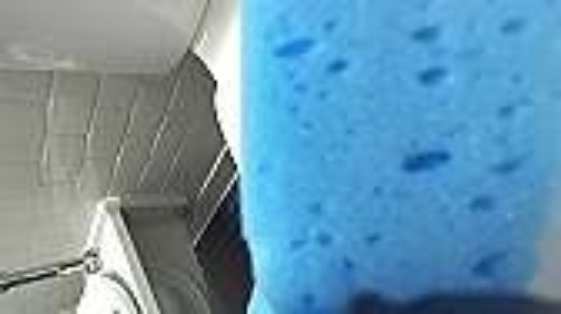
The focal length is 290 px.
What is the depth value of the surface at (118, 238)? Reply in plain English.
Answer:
The distance from the camera to the surface at (118, 238) comes out to 0.771m.
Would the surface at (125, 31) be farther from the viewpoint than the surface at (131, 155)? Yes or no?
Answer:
no
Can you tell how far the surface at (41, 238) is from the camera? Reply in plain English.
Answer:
The camera sees the surface at (41, 238) at a depth of 0.841m.
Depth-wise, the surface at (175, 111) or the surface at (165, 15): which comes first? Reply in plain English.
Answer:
In this photo, of the surface at (175, 111) and the surface at (165, 15), the one closer to the camera is the surface at (165, 15).
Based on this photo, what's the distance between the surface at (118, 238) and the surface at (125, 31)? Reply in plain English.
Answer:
The vector from the surface at (118, 238) to the surface at (125, 31) has a length of 0.590m.
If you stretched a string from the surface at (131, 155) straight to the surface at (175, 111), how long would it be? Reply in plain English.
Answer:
The distance of the surface at (131, 155) from the surface at (175, 111) is about 0.175m.
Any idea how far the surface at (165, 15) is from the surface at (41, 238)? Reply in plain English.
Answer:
Between the surface at (165, 15) and the surface at (41, 238), the distance is 0.819m.
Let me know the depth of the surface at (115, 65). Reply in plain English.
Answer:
The surface at (115, 65) has a depth from the camera of 0.414m.
